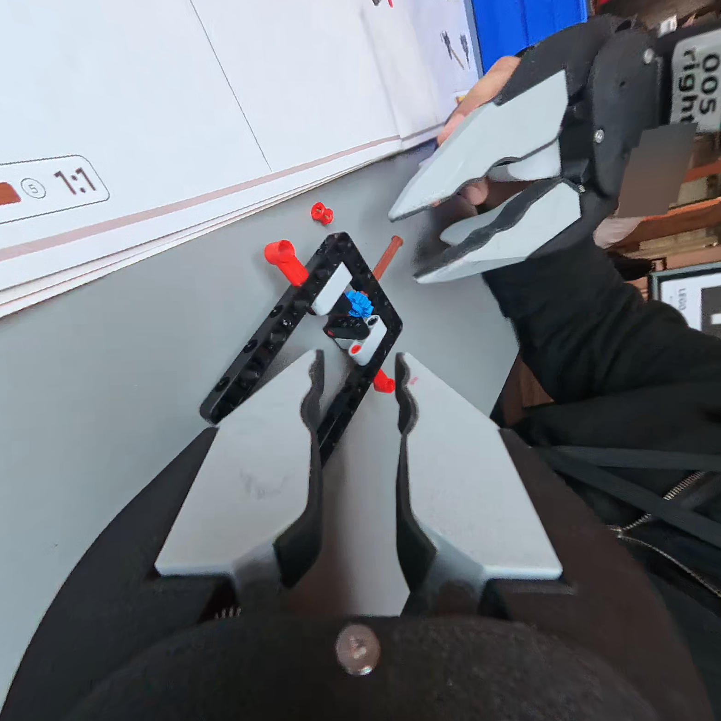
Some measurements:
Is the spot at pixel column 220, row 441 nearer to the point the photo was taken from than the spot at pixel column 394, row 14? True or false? true
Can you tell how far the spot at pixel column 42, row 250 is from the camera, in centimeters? 9.2
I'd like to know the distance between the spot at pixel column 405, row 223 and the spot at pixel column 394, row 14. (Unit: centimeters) 13.2
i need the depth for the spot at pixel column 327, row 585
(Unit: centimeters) 16.0
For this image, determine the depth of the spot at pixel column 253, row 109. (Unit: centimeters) 15.1
